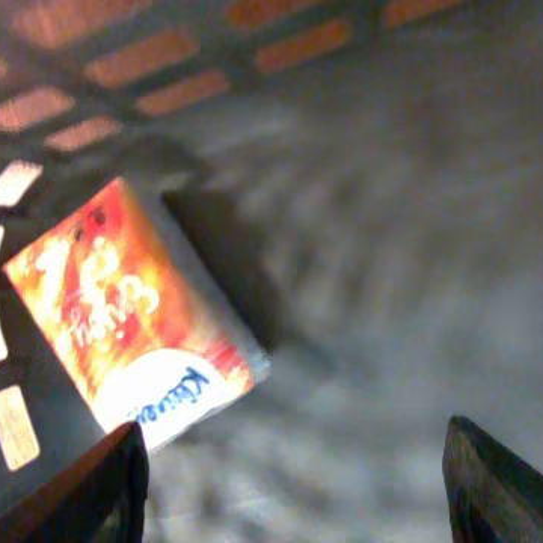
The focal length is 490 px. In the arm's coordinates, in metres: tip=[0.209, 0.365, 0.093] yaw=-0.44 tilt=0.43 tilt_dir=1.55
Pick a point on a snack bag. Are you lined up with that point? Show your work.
Snack bag: pixel (162, 355)
Going straight down, the gripper lands at: (345, 340)
Gap right in the picture ≈ -0.067 m
Gap up in the picture ≈ -0.004 m
Picture right, in the arm's axes = (cos(yaw), sin(yaw)) = (cos(-0.44), sin(-0.44)) = (0.905, -0.426)
Picture up, in the arm's axes = (-sin(yaw), cos(yaw)) = (0.426, 0.905)
Move = gap right × picture right + gap up × picture up = -0.067 × (0.905, -0.426) + (-0.004) × (0.426, 0.905) = (-0.062, 0.025) m
Goal = tip + move = (0.209, 0.365) + (-0.062, 0.025) = (0.147, 0.390) m
Length of the move = √((-0.062)² + 0.025²) = 0.067 m
Lined up (within 0.02 m)? 0.067 ≥ 0.02, so no
